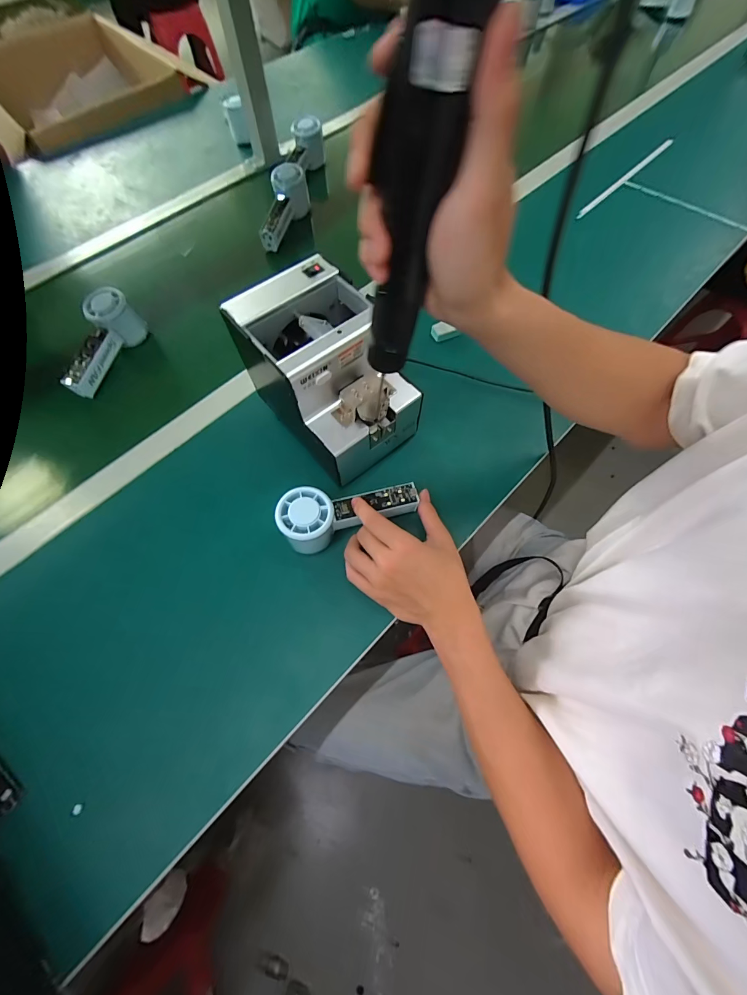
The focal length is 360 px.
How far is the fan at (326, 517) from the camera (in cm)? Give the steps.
Edges: (274, 515), (417, 510)
Physical size ≈ 15.8 cm
Apparent size = √((417 − 274)² + (515 − 510)²) = 143 px
Distance from the camera = focal length × physical size ÷ apparent size = 360 × 15.8 ÷ 143 = 39.8 cm
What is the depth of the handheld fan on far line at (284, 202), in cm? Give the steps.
Edges: (295, 162), (276, 252)
Physical size ≈ 16.4 cm
Apparent size = √((295 − 276)² + (252 − 162)²) = 92 px
Distance from the camera = focal length × physical size ÷ apparent size = 360 × 16.4 ÷ 92 = 64.2 cm
